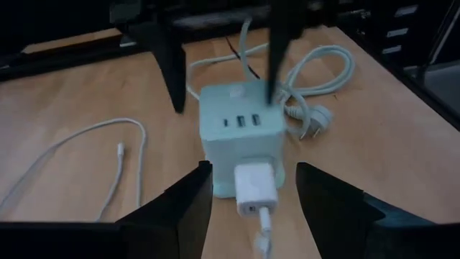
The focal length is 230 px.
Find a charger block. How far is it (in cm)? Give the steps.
Position in the image: (241, 123)
Opposite edges: (201, 143), (284, 134)
Span in pixels = √((284 − 201)² + (143 − 134)²) = 83 px
True span ≈ 6.3 cm
Distance from the camera = focal length × true span ÷ span in pixels = 230 × 6.3 ÷ 83 = 17.5 cm
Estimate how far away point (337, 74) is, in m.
0.35
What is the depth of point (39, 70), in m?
0.49
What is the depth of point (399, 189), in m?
0.22
